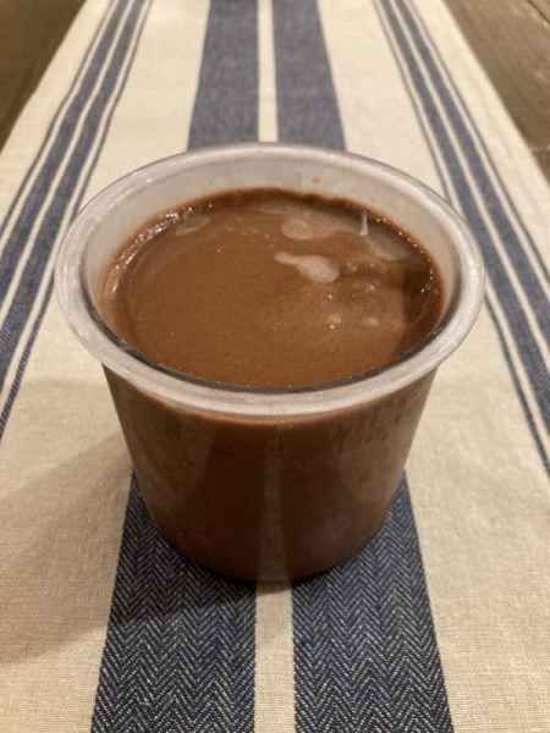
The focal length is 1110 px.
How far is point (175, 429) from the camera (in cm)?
24.4
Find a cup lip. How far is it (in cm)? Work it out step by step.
Pixel: (257, 396)
Endpoints: (59, 290), (480, 304)
Span in the image = sqrt((480 - 59)**2 + (304 - 290)**2) = 421 px
Actual span ~ 9.1 cm
Depth = focal length * actual span / span in the image = 1110 * 9.1 / 421 = 24.0 cm
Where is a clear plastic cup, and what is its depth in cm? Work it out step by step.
Pixel: (258, 437)
Endpoints: (258, 144), (273, 580)
Span in the image = sqrt((273 - 258)**2 + (580 - 144)**2) = 436 px
Actual span ~ 10.1 cm
Depth = focal length * actual span / span in the image = 1110 * 10.1 / 436 = 25.7 cm
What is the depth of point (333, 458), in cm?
24.5
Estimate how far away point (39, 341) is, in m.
0.335
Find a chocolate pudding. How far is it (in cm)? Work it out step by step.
Pixel: (270, 340)
Endpoints: (263, 578), (274, 189)
Span in the image = sqrt((274 - 263)**2 + (578 - 189)**2) = 389 px
Actual span ~ 9.3 cm
Depth = focal length * actual span / span in the image = 1110 * 9.3 / 389 = 26.5 cm
